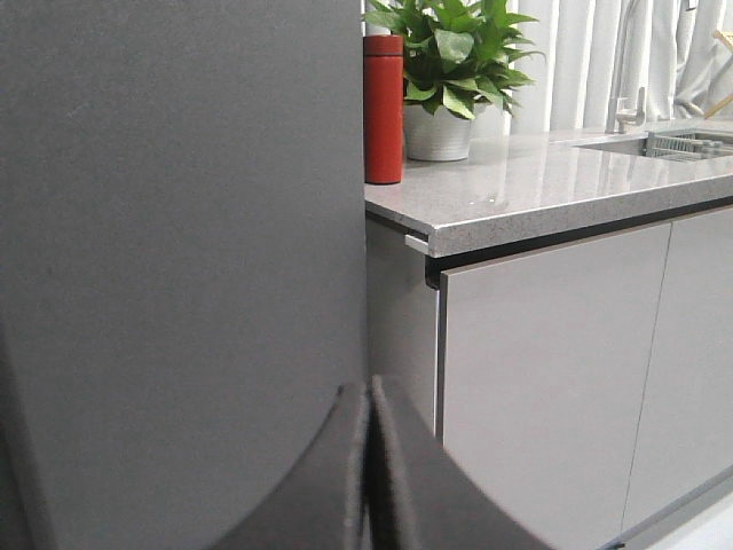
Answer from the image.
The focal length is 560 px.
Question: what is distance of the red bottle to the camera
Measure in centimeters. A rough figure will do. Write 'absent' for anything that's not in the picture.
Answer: 92 centimeters

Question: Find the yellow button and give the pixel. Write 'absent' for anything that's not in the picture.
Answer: absent

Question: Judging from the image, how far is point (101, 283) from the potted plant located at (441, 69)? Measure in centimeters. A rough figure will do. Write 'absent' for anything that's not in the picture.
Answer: 77 centimeters

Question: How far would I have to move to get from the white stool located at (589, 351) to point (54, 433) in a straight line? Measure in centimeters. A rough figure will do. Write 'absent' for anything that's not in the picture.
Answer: absent

